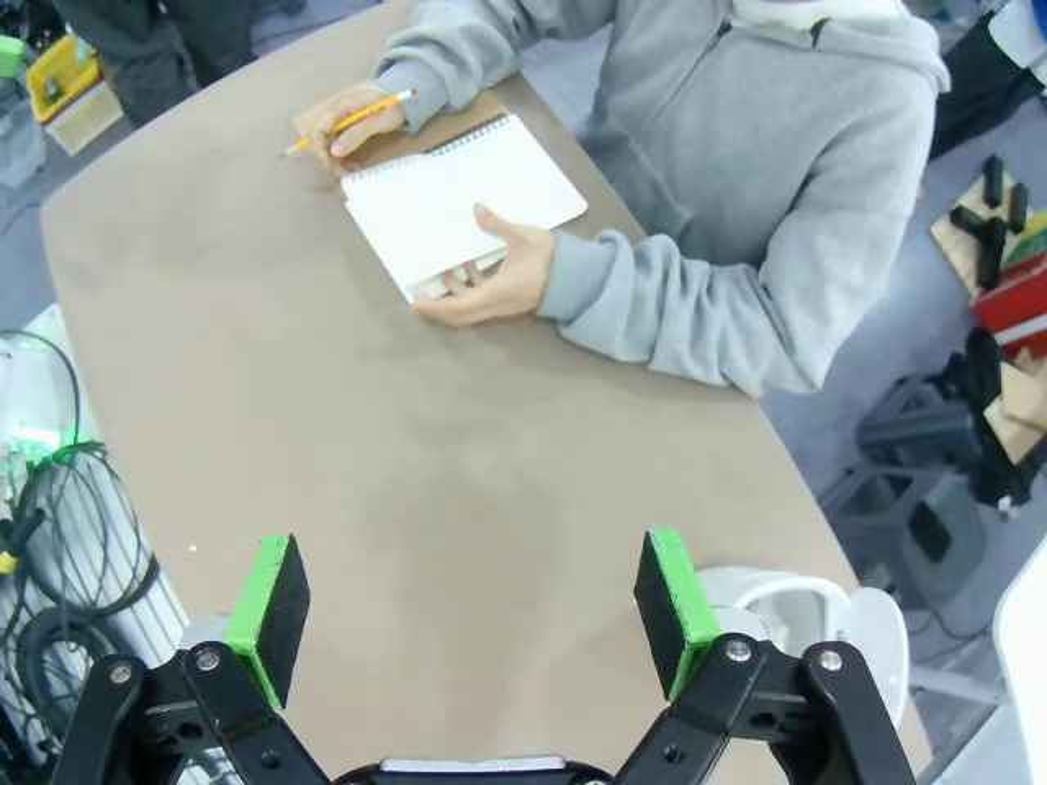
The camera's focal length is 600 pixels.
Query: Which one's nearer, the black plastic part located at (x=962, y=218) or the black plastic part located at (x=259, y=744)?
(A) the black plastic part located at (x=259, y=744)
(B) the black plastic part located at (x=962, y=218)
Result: (A)
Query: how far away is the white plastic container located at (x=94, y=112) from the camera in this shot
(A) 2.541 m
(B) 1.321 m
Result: (B)
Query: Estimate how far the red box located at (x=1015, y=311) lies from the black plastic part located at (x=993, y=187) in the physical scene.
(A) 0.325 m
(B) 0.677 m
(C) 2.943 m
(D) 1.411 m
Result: (B)
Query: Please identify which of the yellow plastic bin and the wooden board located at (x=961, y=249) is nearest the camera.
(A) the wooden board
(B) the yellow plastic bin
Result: (B)
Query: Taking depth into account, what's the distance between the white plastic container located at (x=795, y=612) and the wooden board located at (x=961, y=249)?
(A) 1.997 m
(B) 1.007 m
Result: (A)
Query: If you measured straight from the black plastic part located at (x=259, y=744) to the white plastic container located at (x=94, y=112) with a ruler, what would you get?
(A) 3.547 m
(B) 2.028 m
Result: (B)
